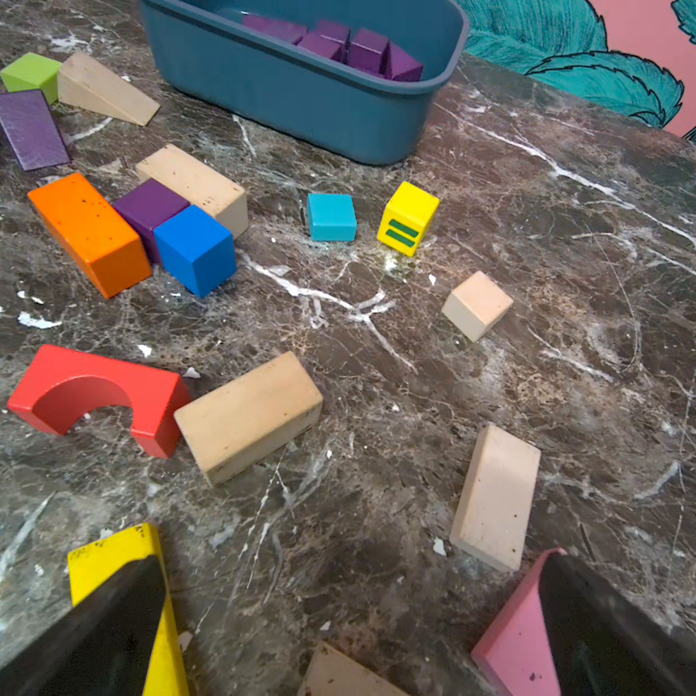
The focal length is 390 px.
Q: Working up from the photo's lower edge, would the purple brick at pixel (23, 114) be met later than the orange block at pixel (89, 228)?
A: yes
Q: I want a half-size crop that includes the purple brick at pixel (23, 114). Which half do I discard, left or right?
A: right
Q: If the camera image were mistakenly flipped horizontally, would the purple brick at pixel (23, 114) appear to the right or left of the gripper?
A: right
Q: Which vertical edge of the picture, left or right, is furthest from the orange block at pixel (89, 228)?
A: right
